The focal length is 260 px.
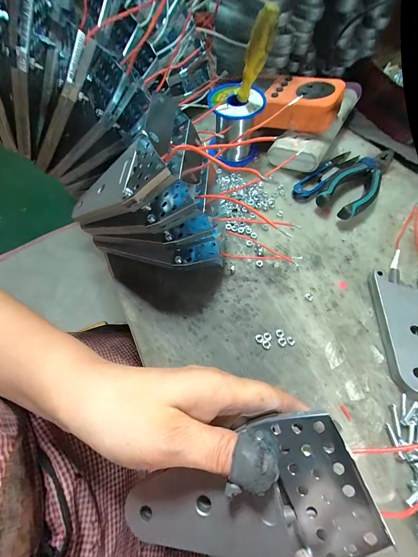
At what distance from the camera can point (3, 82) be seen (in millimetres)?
193

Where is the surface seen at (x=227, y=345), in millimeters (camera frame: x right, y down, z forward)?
(16, 59, 228)

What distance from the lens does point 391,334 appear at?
0.218 metres

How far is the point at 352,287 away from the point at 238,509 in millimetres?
204

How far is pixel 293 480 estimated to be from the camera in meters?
0.157

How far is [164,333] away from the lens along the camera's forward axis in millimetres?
233

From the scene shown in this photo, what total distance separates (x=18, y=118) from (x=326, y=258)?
31.0 centimetres

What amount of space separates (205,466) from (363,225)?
280 mm

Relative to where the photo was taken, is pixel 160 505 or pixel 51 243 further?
pixel 51 243

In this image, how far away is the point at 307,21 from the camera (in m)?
0.322

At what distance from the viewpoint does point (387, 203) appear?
0.301m

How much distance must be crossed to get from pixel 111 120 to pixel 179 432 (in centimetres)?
24.5

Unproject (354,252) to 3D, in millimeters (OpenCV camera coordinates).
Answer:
(152, -27, 269)

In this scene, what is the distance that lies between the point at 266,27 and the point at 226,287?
235 millimetres

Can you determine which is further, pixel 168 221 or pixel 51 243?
pixel 51 243

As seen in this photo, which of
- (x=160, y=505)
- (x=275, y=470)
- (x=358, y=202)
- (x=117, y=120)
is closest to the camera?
(x=275, y=470)

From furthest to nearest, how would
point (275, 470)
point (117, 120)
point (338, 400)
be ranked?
point (117, 120)
point (338, 400)
point (275, 470)

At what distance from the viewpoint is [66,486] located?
22.2cm

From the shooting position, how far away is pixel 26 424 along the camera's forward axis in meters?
0.243

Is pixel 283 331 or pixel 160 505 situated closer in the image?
pixel 160 505

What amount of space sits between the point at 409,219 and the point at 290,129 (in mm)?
171

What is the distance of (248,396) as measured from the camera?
14.3 centimetres

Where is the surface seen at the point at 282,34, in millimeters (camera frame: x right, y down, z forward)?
(88, -293, 308)
